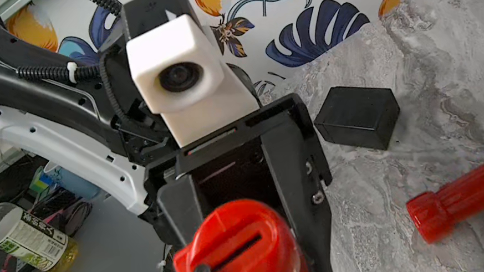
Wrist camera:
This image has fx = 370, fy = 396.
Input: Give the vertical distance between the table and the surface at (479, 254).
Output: Measured up from the table, the surface at (479, 254) is at 0.0 centimeters.
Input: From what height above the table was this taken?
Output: The camera is 42.1 centimeters above the table.
